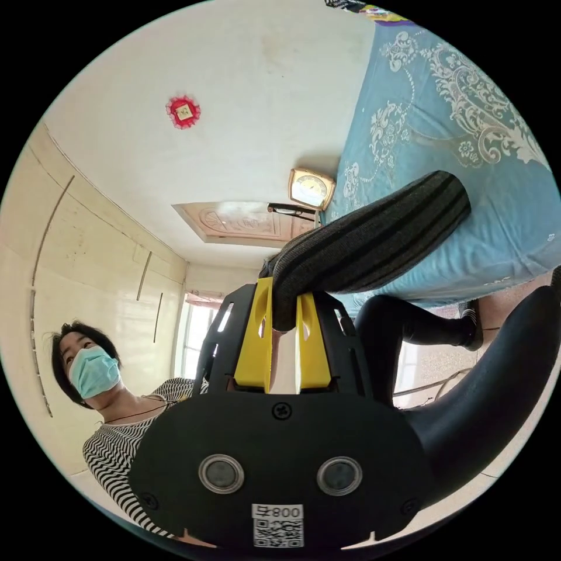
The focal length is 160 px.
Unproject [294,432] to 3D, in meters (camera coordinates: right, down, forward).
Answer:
(0.004, 0.046, 0.039)

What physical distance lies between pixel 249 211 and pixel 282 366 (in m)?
3.245

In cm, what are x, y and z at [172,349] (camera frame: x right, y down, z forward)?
(-297.6, 172.7, 363.3)

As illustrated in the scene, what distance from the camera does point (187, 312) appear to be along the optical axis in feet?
13.212

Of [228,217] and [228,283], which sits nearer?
[228,217]

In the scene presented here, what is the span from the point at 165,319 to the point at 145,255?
1661mm

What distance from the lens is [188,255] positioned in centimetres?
368.3

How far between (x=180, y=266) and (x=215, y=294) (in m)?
1.234

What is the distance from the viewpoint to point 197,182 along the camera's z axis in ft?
4.774

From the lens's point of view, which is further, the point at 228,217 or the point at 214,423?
the point at 228,217

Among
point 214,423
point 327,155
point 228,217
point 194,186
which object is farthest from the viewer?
point 228,217

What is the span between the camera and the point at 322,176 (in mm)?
1209

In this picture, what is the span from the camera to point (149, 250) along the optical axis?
2715 mm

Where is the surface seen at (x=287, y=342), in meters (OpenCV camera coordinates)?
(0.111, 1.318, 3.644)

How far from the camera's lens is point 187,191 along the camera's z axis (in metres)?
1.603

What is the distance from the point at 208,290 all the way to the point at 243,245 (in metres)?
1.768

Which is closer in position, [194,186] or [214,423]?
[214,423]

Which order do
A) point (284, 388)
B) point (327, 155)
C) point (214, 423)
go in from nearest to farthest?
point (214, 423) < point (327, 155) < point (284, 388)

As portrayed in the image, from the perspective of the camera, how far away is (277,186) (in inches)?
59.05

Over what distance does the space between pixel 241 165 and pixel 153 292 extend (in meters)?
3.285

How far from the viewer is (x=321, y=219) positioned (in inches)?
61.90

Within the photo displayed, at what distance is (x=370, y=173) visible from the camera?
60.5 centimetres

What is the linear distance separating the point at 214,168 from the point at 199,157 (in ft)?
0.623
